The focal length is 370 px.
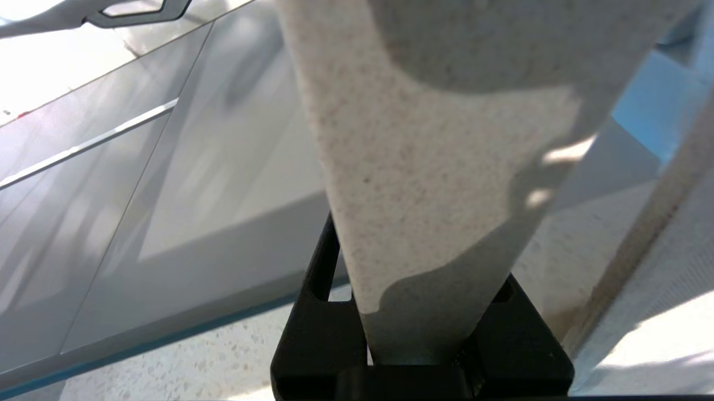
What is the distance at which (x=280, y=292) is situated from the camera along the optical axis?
24.2cm

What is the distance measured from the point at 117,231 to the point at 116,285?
0.272 feet

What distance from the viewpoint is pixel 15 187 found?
1.919 ft

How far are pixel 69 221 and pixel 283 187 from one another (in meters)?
0.299

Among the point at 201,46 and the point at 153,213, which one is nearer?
the point at 153,213

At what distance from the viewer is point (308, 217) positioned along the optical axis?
0.279 m

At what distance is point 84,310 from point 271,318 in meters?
0.212

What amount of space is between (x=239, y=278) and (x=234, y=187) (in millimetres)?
109

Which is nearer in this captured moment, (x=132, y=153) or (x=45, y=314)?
(x=45, y=314)

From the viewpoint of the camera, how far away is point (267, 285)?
9.84 inches

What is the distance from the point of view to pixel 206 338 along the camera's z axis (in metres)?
0.208

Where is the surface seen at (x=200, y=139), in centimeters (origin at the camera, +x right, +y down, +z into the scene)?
(-18.8, -7.4, 44.3)

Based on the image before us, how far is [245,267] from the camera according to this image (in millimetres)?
269

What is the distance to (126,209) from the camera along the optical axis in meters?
0.399

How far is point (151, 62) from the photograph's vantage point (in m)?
0.784

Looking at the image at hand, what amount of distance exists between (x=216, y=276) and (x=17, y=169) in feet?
2.012

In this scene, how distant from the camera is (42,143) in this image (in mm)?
690

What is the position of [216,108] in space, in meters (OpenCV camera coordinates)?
(-0.186, -0.122, 0.486)

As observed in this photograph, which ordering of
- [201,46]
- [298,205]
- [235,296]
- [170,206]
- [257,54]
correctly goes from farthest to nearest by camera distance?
[201,46] → [257,54] → [170,206] → [298,205] → [235,296]

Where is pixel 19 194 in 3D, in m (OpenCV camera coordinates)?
(-0.514, -0.009, 0.560)

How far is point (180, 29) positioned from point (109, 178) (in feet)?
1.823

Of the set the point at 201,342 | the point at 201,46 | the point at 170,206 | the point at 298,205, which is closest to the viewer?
the point at 201,342

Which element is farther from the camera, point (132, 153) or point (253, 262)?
point (132, 153)
